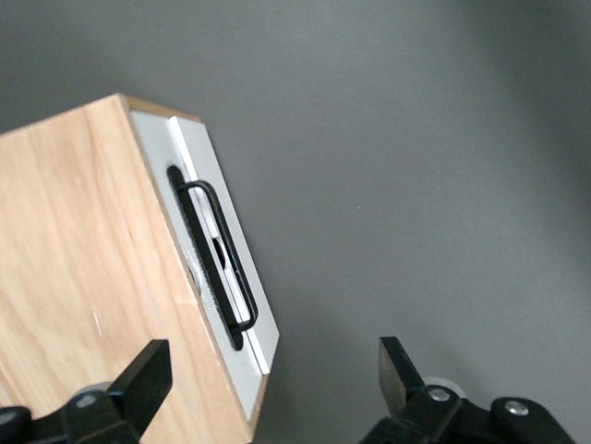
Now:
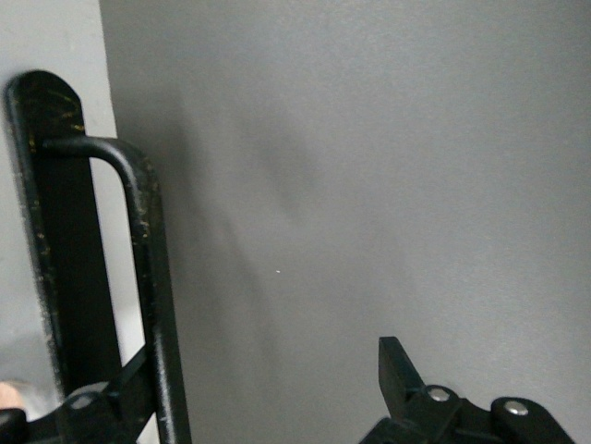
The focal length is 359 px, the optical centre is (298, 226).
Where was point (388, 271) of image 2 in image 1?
[417, 192]
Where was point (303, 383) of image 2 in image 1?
[386, 268]
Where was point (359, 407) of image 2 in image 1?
[420, 273]
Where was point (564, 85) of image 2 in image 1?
[479, 78]
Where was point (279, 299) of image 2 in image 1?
[363, 223]
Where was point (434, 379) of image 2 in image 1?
[456, 245]
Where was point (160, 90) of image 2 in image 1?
[276, 128]
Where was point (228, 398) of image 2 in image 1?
[346, 290]
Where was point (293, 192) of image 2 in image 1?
[358, 164]
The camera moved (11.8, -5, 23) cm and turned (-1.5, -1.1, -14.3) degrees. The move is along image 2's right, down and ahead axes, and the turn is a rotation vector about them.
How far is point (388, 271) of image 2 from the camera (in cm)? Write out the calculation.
Match in image 1: (417, 192)
Lens distortion: small
Corrected for the turn = (417, 192) rotated by (1.5, 1.1, 14.3) degrees = (431, 214)
Disparity in y = 214 - 271 = -57 px
Pixels from centre = 214 - 226 = -12 px
Depth = (focal length × move down - pixels from centre × move ahead) / disparity = (359 × (-5) - (-12) × 23) / (-57) = (-1795 - (-276)) / (-57) = -1519 / (-57) = 26.6 cm
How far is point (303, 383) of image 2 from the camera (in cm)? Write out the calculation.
Match in image 1: (386, 268)
Lens distortion: small
Corrected for the turn = (386, 268) rotated by (1.5, 1.1, 14.3) degrees = (381, 280)
Disparity in y = 280 - 383 = -103 px
Pixels from centre = 280 - 226 = 54 px
Depth = (focal length × move down - pixels from centre × move ahead) / disparity = (359 × (-5) - 54 × 23) / (-103) = (-1795 - 1242) / (-103) = -3037 / (-103) = 29.5 cm
